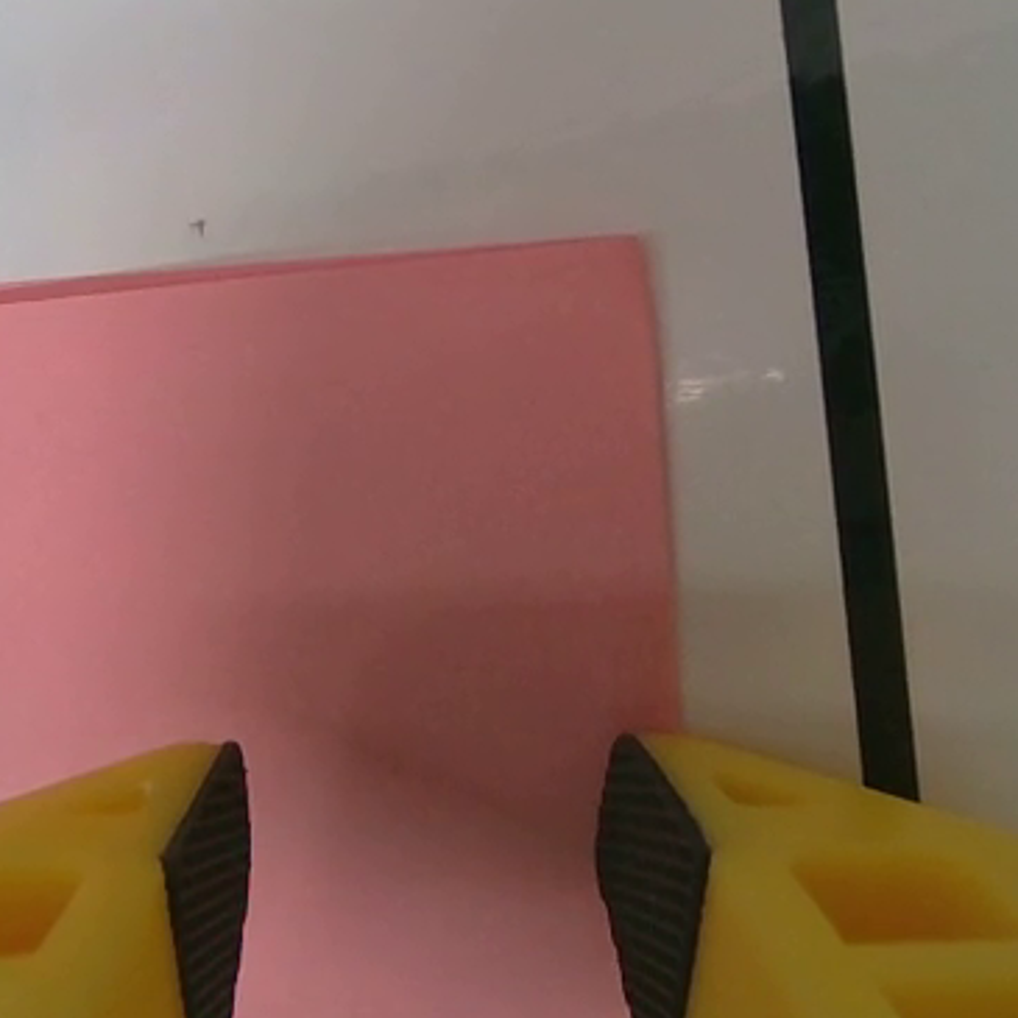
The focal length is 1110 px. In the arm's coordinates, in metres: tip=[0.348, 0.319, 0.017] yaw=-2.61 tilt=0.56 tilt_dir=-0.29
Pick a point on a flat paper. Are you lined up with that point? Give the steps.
Flat paper: at (244, 517)
Where the gripper would land: (458, 769)
Offset right in the picture ≈ -0.021 m
Offset up in the picture ≈ 0.022 m
Picture right, in the arm's axes = (cos(yaw), sin(yaw)) = (cos(-2.61), sin(-2.61)) = (-0.862, -0.507)
Picture up, in the arm's axes = (-sin(yaw), cos(yaw)) = (0.507, -0.862)
Move = offset right * picture right + offset up * picture up = -0.021 * (-0.862, -0.507) + 0.022 * (0.507, -0.862) = (0.029, -0.008) m
New position = tip + move = (0.348, 0.319) + (0.029, -0.008) = (0.377, 0.311) m
Distance to move = sqrt(0.029^2 + (-0.008)^2) = 0.030 m
Lined up (within 0.02 m)? 0.030 >= 0.02, so no
